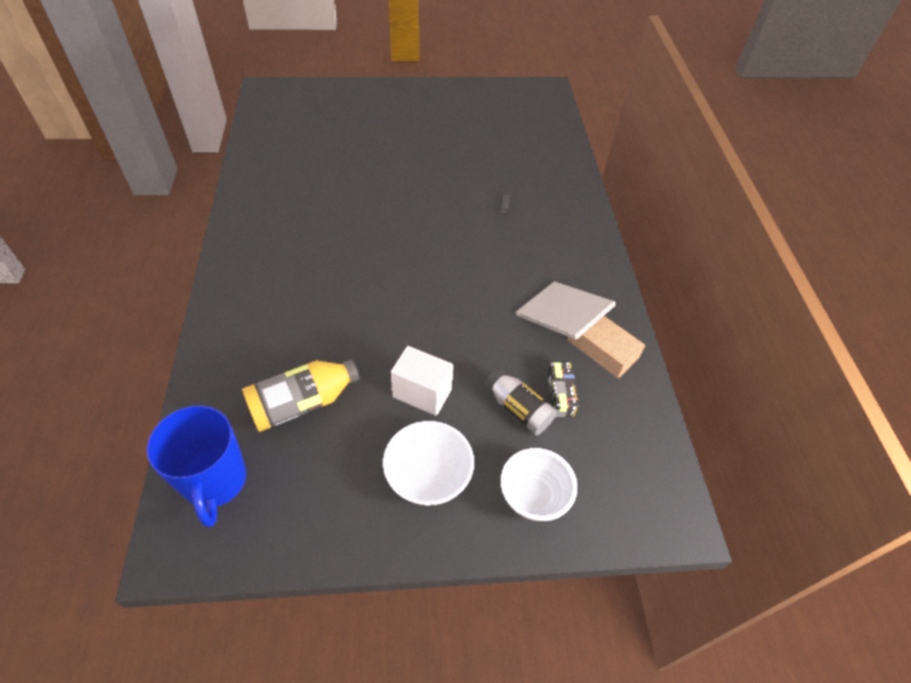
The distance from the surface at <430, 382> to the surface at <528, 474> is 17.2cm.
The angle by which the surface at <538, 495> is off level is 0 deg.
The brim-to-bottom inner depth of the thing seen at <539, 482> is 3.4cm.
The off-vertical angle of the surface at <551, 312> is 69 deg.
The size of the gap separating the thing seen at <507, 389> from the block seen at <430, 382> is 4.7cm.
